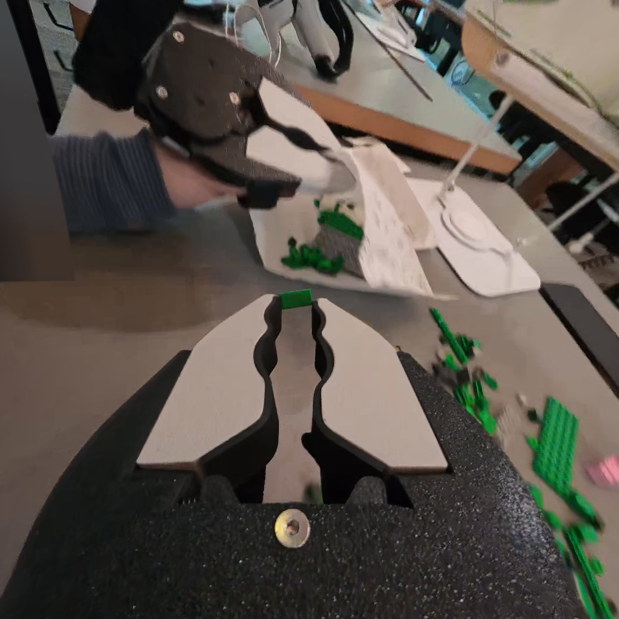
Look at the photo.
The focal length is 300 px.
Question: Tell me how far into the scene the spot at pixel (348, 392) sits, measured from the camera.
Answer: 8.0 cm.

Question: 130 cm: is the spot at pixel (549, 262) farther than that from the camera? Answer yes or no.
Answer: No.

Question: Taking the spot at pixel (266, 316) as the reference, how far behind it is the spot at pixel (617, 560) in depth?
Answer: 12.2 cm.

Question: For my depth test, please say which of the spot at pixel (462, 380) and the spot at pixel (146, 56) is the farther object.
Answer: The spot at pixel (462, 380).

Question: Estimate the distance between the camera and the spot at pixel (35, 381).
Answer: 15.8 cm.

